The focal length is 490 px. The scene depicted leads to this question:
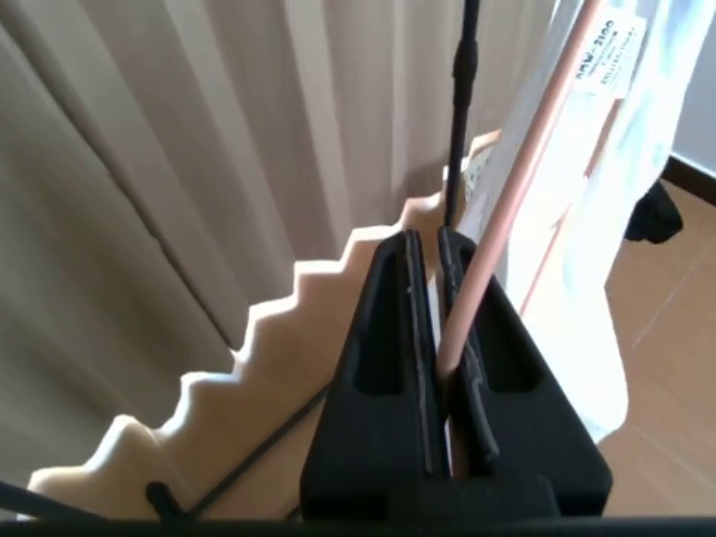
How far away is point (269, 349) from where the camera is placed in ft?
4.396

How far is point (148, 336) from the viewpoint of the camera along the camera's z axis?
106.6 cm

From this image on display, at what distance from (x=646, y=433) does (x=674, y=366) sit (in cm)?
23.0

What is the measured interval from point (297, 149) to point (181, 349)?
54.3 centimetres

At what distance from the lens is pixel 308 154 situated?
103.5 cm

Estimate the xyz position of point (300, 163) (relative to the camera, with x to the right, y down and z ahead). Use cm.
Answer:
(-12.1, -22.5, 103.9)

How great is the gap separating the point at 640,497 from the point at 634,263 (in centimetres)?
72.6

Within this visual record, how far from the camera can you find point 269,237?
3.670 feet

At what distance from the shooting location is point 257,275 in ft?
3.845

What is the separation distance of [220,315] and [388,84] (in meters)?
0.660

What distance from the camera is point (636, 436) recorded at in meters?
1.198

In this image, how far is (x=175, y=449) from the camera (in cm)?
119.8

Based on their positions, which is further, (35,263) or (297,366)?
(297,366)

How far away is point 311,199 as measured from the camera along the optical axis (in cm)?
112.6

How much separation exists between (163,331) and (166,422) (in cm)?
29.8

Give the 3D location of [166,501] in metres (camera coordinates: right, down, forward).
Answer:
(-0.424, 0.518, 1.096)

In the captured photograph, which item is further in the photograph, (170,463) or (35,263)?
(170,463)

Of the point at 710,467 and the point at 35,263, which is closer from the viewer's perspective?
the point at 35,263

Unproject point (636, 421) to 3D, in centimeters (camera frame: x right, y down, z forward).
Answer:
(72.6, 39.9, 121.1)

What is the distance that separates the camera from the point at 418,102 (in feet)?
3.722

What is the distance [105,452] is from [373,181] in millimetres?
924
